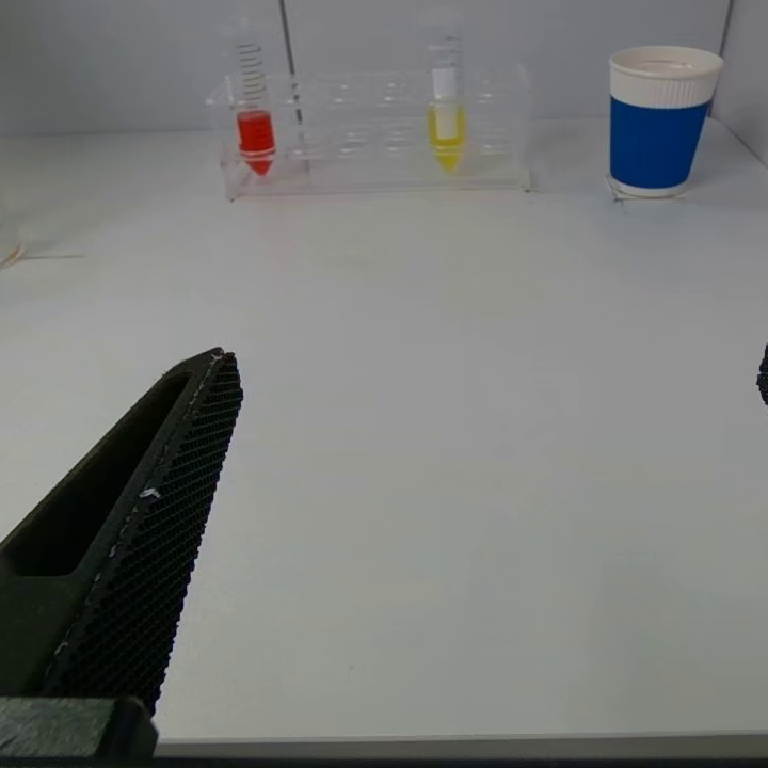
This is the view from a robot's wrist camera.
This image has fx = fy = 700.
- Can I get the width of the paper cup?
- 62 mm
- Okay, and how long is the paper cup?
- 109 mm
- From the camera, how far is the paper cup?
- 483 mm
